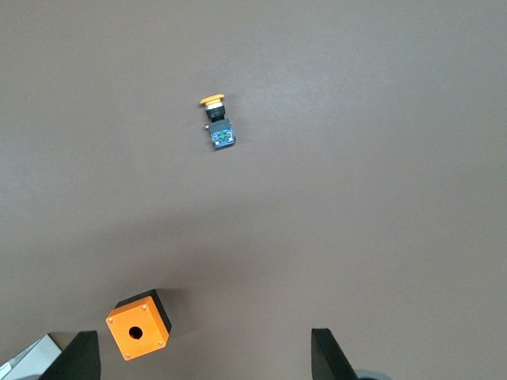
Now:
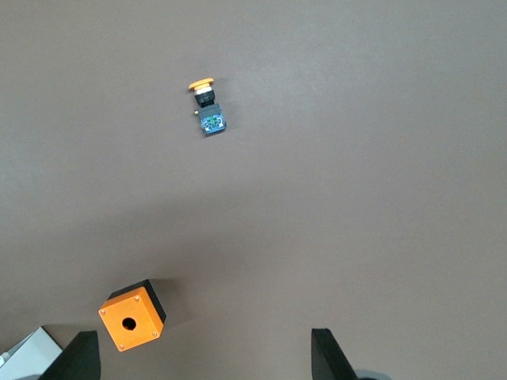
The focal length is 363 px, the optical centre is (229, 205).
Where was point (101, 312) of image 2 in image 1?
[108, 320]
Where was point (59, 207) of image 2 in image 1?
[70, 216]
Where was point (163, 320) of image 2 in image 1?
[169, 330]
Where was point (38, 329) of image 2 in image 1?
[45, 336]
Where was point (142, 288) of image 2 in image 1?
[149, 298]
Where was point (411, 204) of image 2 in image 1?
[415, 220]
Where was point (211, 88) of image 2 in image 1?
[222, 103]
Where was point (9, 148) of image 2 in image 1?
[24, 158]
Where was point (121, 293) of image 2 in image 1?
[128, 302]
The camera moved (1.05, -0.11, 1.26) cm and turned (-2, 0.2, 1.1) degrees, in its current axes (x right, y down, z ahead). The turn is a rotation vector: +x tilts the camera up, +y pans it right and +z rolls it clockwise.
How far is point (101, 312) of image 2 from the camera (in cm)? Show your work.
Same point in image 1: (108, 320)
Lens distortion: small
Corrected for the turn = (108, 320) rotated by (2, -0.2, -1.1) degrees = (110, 309)
Disparity in x = 110 - 101 = 9 px, too small to triangulate
Estimated depth ≈ 55.1 cm
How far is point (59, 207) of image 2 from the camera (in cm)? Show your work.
Same point in image 1: (70, 216)
Lens distortion: small
Corrected for the turn = (70, 216) rotated by (2, -0.2, -1.1) degrees = (69, 206)
Disparity in x = 69 - 59 = 10 px
Pixels from centre = 69 - 229 = -160 px
Depth = (focal length · move right - pixels from centre · move ahead) / disparity = (363 · 1.05 - (-160) · 1.26) / 10 = (381.15 - (-201.6)) / 10 = 582.75 / 10 = 58.3 cm
